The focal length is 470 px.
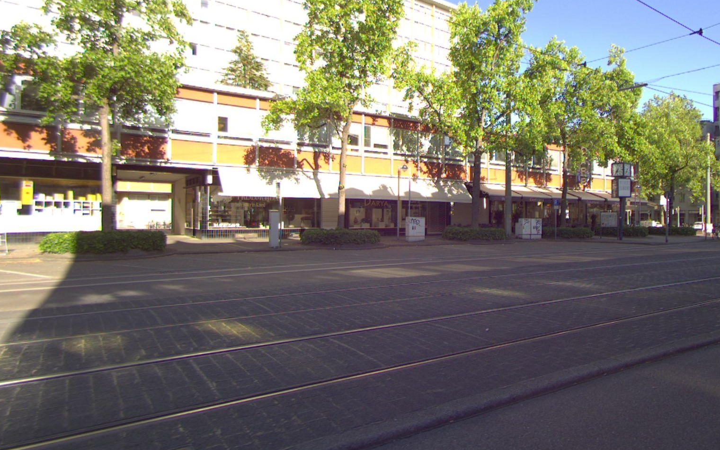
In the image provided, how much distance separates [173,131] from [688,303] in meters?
23.5

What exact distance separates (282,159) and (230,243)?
699 centimetres

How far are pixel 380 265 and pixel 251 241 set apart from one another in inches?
439

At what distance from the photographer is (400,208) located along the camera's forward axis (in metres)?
34.8

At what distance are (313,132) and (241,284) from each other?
14.7 m

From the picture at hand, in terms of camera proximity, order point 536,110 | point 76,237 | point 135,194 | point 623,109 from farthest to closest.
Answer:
1. point 135,194
2. point 623,109
3. point 536,110
4. point 76,237

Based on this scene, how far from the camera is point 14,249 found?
18795mm

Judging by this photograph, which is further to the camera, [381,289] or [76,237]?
[76,237]

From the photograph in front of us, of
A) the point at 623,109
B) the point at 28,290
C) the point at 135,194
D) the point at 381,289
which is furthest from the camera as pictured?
the point at 135,194

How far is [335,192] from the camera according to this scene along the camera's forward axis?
2784 centimetres

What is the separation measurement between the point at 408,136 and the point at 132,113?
1682 cm

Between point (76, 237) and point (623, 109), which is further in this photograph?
point (623, 109)

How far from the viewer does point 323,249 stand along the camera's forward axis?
21.0 m

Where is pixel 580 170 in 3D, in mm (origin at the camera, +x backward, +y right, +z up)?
(-44445, 21920, 5206)

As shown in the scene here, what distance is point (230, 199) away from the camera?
30.8 metres

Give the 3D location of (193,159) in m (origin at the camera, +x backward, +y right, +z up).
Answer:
(-24.97, -8.58, 3.29)

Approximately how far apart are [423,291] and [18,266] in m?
12.7

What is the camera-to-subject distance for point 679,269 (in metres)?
11.6

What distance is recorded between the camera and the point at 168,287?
32.7 ft

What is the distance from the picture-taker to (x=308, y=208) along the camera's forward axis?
3144cm

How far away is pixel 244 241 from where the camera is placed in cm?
2379

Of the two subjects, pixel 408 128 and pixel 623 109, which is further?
pixel 623 109

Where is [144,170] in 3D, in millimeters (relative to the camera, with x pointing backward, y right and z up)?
(-29901, -13206, 3239)
